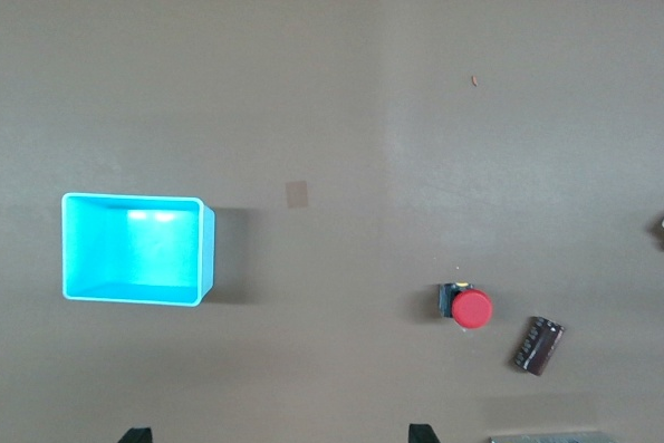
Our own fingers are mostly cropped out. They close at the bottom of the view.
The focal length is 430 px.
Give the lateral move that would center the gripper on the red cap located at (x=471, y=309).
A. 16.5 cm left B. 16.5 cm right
B

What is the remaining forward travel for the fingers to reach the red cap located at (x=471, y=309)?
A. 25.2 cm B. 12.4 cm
A

